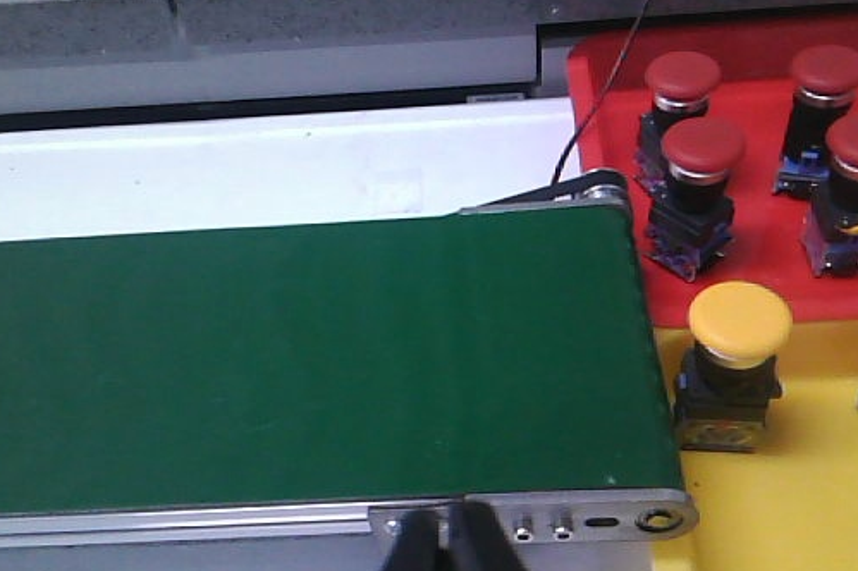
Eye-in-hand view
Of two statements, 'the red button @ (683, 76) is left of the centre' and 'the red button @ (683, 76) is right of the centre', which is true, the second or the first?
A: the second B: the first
A
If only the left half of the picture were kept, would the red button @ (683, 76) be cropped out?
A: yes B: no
A
